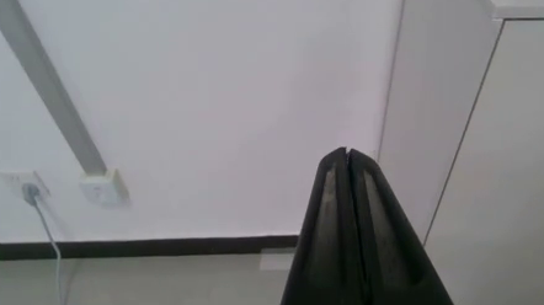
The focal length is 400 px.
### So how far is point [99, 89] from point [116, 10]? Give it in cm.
Around 13.8cm.

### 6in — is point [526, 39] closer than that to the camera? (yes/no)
No.

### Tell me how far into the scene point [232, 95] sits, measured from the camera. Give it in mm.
Around 652mm.

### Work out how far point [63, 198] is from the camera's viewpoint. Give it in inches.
Around 32.4in.

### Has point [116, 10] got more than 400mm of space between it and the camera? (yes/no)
Yes.

